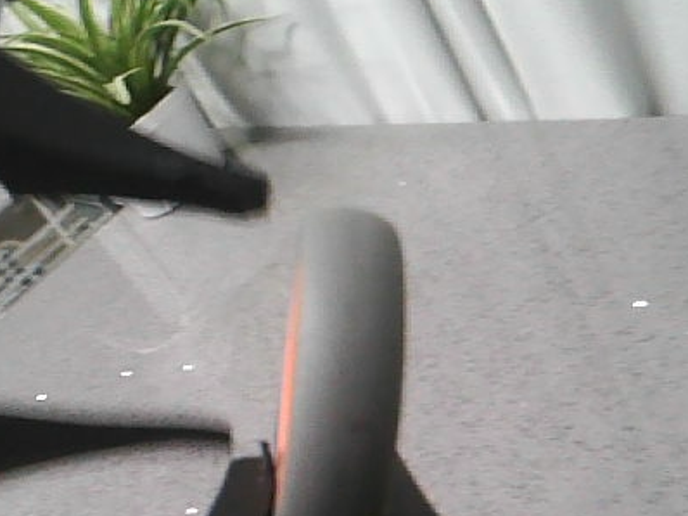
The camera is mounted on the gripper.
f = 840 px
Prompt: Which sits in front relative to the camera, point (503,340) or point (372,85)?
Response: Point (503,340)

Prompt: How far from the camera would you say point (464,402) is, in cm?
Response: 55.5 centimeters

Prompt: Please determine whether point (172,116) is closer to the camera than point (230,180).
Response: No

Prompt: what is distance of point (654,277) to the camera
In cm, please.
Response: 56.0 centimeters

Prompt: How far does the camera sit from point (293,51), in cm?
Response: 103.4 centimeters

